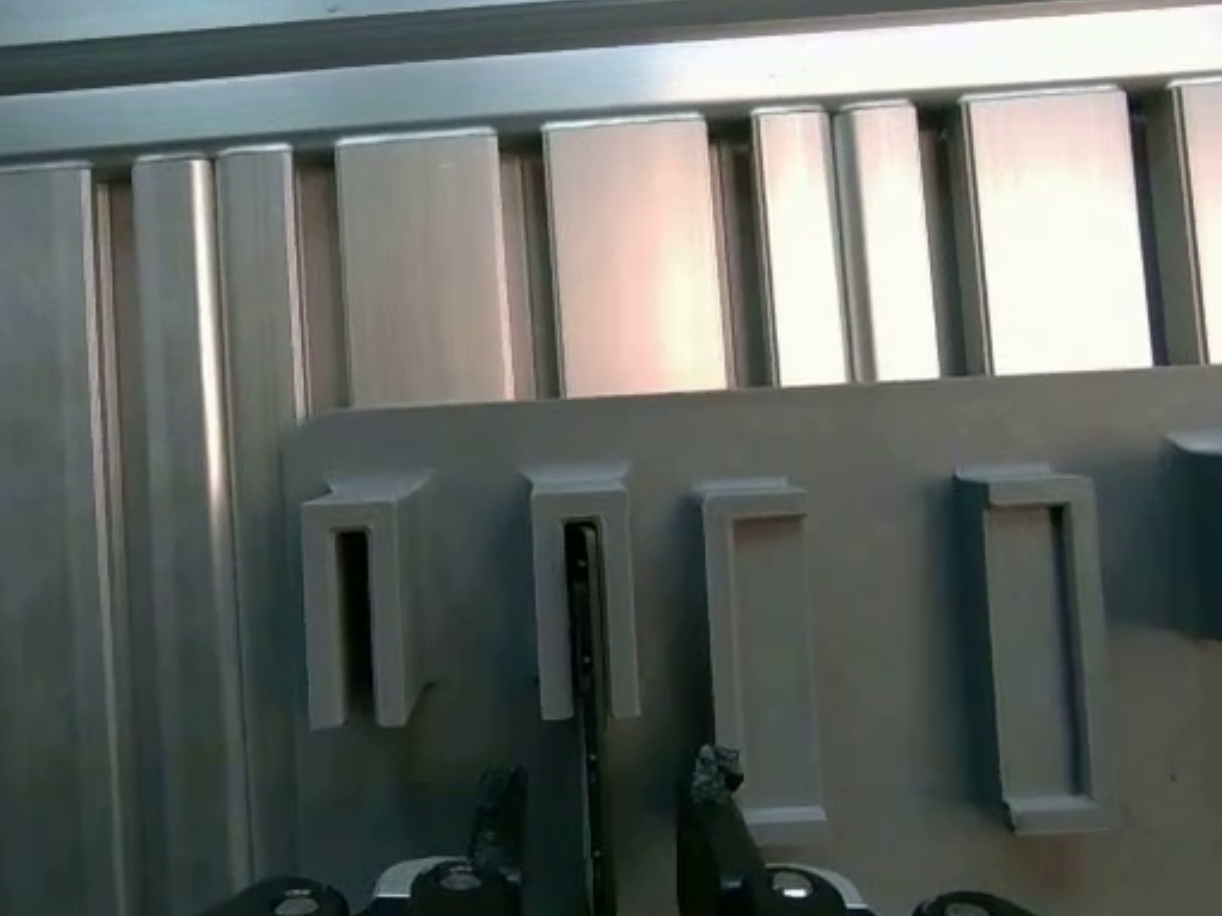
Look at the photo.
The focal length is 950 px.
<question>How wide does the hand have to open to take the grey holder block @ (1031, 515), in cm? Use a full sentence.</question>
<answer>The breadth of the grey holder block @ (1031, 515) is about 1.9 cm.</answer>
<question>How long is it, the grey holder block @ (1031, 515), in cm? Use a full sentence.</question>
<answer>From one end to the other, the grey holder block @ (1031, 515) is roughly 6.0 cm.</answer>
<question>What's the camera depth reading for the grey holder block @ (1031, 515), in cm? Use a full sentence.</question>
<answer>The range from the camera to the grey holder block @ (1031, 515) is 16.0 cm.</answer>
